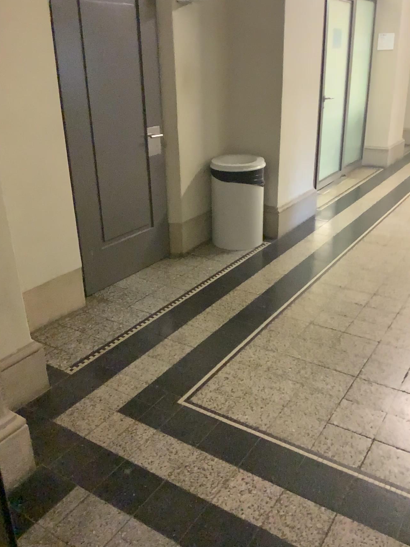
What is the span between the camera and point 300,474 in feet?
6.44

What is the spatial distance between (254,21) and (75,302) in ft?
8.65

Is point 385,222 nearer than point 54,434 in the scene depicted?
No

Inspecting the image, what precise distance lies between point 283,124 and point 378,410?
2.68 meters

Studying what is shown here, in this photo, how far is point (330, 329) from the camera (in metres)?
3.00

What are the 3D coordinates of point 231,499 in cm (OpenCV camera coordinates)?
(9, 82, 186)

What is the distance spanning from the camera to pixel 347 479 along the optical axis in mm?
1936

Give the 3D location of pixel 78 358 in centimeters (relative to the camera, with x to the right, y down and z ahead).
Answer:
(-69, 46, 275)

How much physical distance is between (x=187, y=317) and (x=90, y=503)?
1.47m

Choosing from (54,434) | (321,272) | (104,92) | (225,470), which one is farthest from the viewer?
(321,272)

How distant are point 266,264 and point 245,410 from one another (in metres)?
1.79

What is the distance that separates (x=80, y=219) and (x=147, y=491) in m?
1.84

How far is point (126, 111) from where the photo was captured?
11.3ft

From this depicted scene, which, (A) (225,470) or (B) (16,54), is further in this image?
(B) (16,54)

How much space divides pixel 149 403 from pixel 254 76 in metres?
2.93

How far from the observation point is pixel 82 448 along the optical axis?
211 centimetres

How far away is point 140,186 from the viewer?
3.73 metres

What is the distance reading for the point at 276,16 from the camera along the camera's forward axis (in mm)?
3924

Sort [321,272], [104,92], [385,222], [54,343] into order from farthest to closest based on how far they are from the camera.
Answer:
[385,222] → [321,272] → [104,92] → [54,343]

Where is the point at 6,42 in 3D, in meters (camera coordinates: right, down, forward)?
(-0.99, -1.15, 2.48)

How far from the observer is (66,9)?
2.81 m

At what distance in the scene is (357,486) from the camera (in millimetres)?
1905

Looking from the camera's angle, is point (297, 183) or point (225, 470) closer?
point (225, 470)
